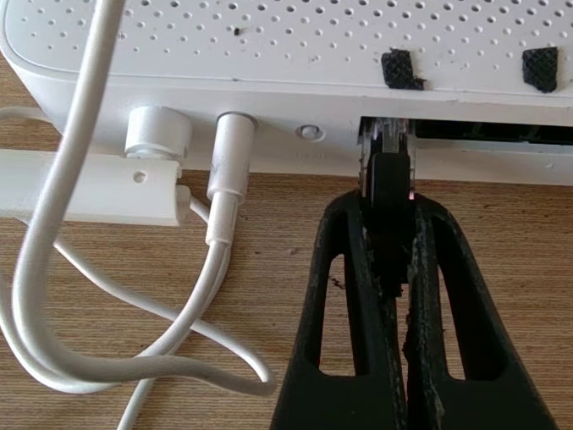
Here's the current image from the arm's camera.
The distance between the lens and point <513, 321> is 149 mm.
distance from point <147, 391> to point <0, 333> is roughly 45 mm
Point <560, 256> lies at roughly 154 mm from the camera.
From the viewpoint of this photo, point <384, 35> is 118 mm away.
Taking point <174, 201> as the reference, point <147, 391> is farther away by 33 mm.
The direct distance between point <55, 312> and point <174, 201> works out to 67 mm.
